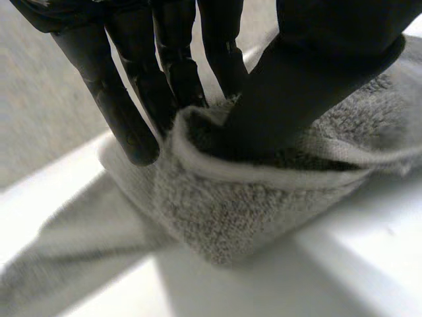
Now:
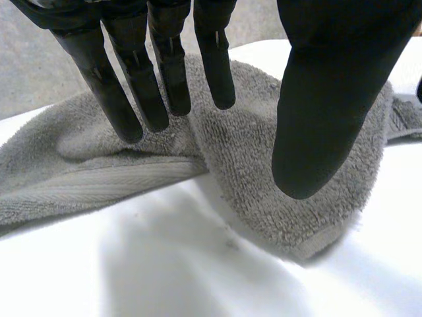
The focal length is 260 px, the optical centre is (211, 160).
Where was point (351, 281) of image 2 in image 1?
out of view
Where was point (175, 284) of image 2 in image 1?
out of view
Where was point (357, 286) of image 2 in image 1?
out of view
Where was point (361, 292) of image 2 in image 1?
out of view
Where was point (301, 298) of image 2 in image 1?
out of view
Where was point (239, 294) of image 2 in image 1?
out of view
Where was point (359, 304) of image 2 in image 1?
out of view
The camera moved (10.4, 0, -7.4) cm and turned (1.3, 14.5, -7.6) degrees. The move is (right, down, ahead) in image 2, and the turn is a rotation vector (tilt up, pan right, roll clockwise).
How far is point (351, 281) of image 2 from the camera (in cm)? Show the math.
Same point in image 1: out of view, so can't triangulate
Depth by eye ≈ 21.4 cm
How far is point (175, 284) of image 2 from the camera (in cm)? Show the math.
Same point in image 1: out of view, so can't triangulate
Depth by eye ≈ 22.9 cm
